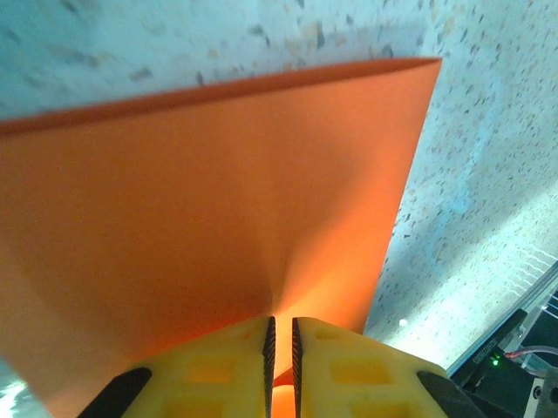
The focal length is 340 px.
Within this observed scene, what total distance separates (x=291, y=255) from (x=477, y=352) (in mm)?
392

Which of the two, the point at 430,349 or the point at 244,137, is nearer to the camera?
the point at 244,137

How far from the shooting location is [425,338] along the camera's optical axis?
0.22 metres

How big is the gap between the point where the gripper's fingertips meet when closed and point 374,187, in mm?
48

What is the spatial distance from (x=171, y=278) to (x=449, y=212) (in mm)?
122

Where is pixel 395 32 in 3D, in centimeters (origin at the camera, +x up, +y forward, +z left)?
(4.0, 7.6, -2.6)

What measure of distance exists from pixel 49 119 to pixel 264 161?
36 mm

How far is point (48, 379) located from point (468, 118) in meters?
0.14

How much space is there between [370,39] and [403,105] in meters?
0.02

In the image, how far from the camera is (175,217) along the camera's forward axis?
0.06 metres

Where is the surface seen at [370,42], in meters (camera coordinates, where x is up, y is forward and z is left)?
(0.036, 0.073, -0.020)

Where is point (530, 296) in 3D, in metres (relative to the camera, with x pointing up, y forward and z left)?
(-0.115, 0.438, -0.328)

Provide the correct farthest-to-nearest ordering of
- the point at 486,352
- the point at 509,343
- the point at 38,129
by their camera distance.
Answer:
the point at 509,343 → the point at 486,352 → the point at 38,129

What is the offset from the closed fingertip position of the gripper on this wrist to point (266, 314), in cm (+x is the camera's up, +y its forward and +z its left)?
(0.5, 0.1, 0.5)

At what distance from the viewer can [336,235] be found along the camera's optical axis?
0.10 m

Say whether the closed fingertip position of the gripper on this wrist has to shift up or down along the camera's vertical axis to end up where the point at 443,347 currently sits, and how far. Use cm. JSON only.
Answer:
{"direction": "down", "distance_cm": 7.4}

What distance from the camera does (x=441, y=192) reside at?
0.13 m

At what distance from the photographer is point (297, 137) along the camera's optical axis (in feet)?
0.23

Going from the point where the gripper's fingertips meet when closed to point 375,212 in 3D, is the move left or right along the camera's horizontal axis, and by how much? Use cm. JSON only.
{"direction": "right", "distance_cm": 2.8}

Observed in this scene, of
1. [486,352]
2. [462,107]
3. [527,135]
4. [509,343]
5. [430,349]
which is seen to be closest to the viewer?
[462,107]

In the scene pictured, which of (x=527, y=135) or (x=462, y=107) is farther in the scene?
(x=527, y=135)

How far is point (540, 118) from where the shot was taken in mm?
159

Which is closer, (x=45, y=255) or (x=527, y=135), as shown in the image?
(x=45, y=255)

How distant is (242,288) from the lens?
8.2 cm

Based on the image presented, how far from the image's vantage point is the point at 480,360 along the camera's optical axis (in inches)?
14.85

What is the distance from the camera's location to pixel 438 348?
0.846 ft

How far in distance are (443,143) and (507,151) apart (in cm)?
6.3
